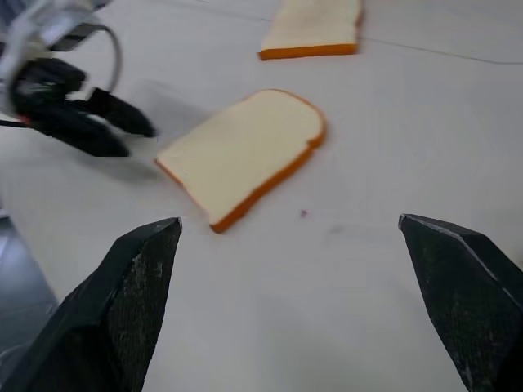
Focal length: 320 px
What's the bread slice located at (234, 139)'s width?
roughly 0.132 meters
